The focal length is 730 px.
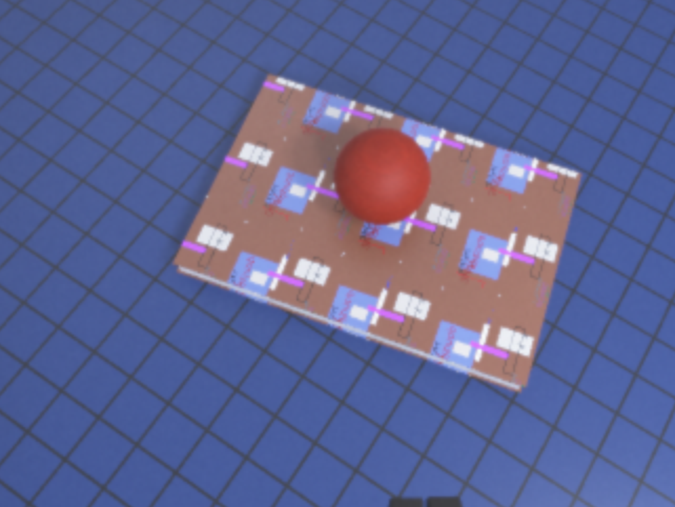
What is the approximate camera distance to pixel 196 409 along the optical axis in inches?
16.09

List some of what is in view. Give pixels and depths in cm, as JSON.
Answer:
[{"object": "ball", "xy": [381, 175], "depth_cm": 39.3}, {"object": "book", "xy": [394, 278], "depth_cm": 42.7}]

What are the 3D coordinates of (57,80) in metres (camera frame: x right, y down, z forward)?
(-0.188, -0.116, 0.497)

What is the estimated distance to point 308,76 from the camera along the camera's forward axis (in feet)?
1.644

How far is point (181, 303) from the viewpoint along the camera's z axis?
1.423 feet

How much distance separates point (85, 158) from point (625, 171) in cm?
35.2

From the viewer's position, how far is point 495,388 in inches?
16.31

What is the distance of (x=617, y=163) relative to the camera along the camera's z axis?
1.560 ft

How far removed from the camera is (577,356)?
0.422m

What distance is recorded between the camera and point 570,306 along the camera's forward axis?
0.435 meters

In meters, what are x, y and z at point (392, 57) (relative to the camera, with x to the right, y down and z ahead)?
(0.039, -0.137, 0.508)

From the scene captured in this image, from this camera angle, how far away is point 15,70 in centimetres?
50.0
